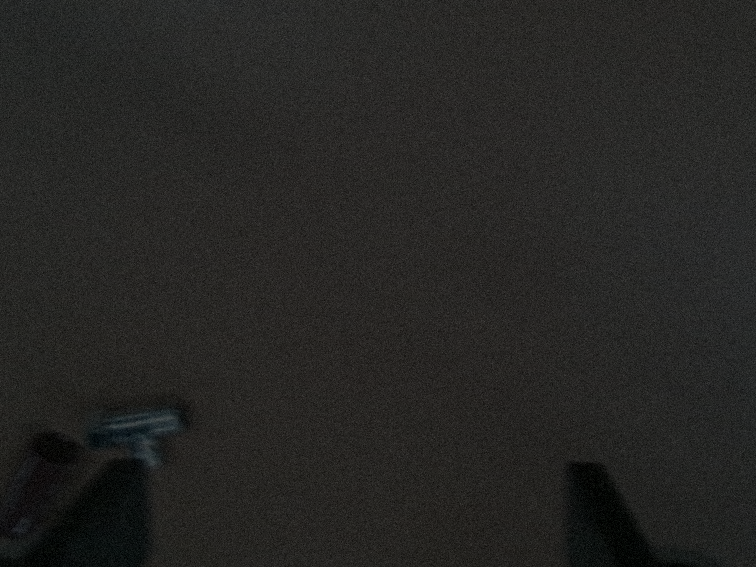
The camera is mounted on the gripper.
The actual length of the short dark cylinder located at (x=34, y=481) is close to 6.8 centimeters.
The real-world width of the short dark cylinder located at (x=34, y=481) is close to 2.6 centimeters.
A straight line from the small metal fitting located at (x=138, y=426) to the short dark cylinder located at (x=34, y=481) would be 7.3 centimeters long.
